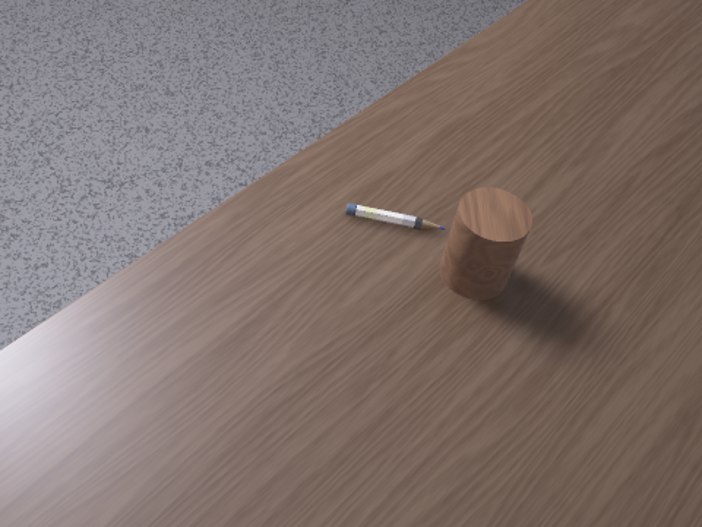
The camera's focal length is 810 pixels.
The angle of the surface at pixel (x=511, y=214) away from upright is 90°.
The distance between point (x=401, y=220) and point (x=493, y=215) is 10.3 cm.
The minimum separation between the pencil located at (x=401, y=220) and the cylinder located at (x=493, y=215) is 1.9 cm.
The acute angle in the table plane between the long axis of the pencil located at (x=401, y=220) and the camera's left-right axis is 9°.
